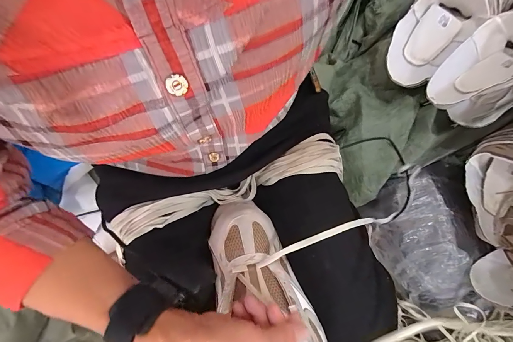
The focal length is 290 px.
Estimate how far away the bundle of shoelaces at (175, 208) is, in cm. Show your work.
Edge pixels: (105, 226), (341, 153)
Real size ≈ 34.9 cm
Apparent size = √((341 − 105)² + (226 − 153)²) = 247 px
Depth = focal length × real size / apparent size = 290 × 34.9 / 247 = 41.0 cm
